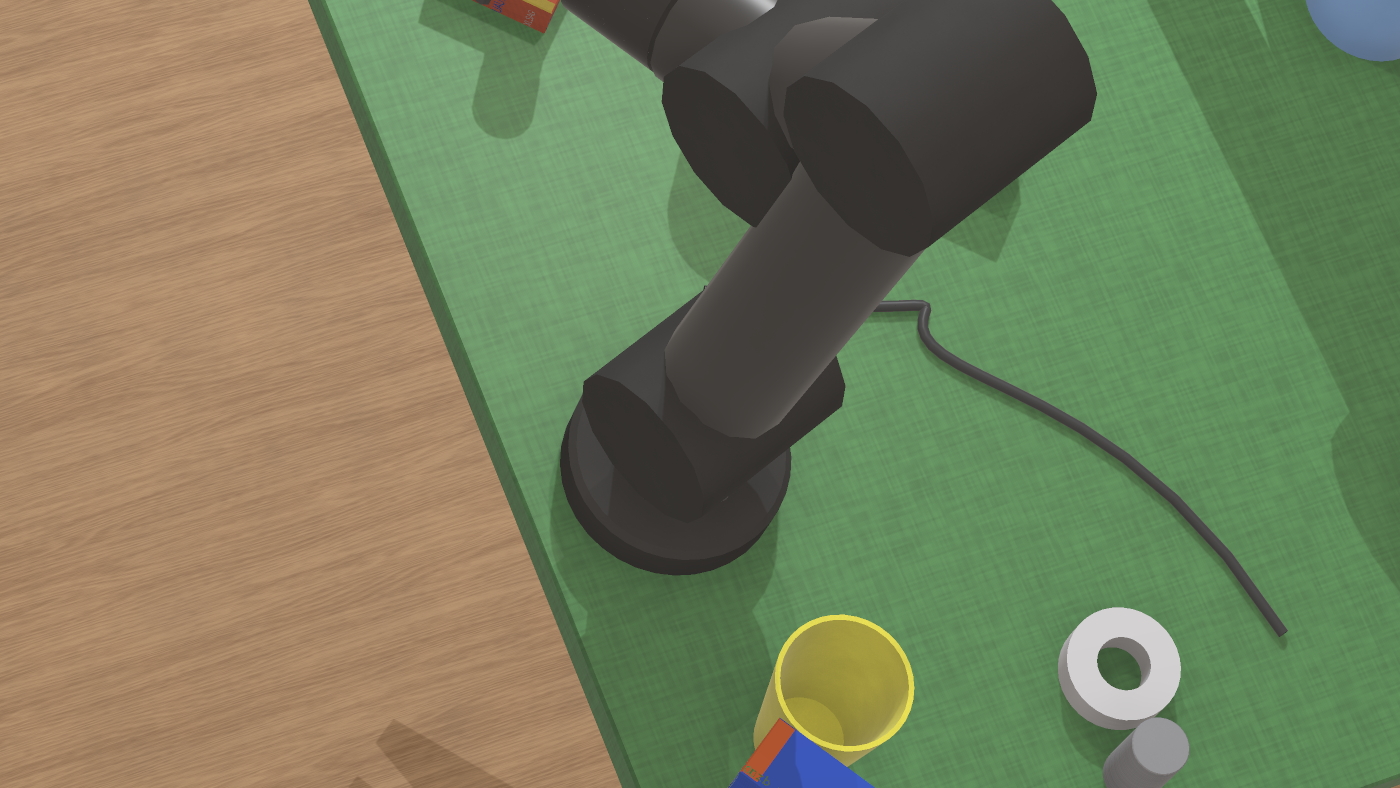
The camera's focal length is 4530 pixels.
The cylinder at column 1147, row 756 is how far from the camera?
(A) 1.8 meters
(B) 0.9 meters
(C) 1.2 meters
(D) 2.5 meters
Answer:
D
Compute the depth of the cup at column 839, row 687 in camera coordinates.
(A) 4.6 meters
(B) 2.5 meters
(C) 8.2 meters
Answer:
B
Range to the spot at pixel column 448, row 125?
(A) 5.1 meters
(B) 1.4 meters
(C) 2.6 meters
Answer:
C
Which is closer to the camera if you compare the spot at pixel column 702, row 41 and the spot at pixel column 562, row 503?
(A) the spot at pixel column 702, row 41
(B) the spot at pixel column 562, row 503
Answer:
A
how much further back is the spot at pixel column 387, row 311 compared to the spot at pixel column 591, row 0
(A) 4.3 meters
(B) 0.7 meters
(C) 1.3 meters
(D) 2.4 meters
Answer:
C
i need the depth for the spot at pixel column 867, row 587
(A) 2.6 meters
(B) 3.7 meters
Answer:
A
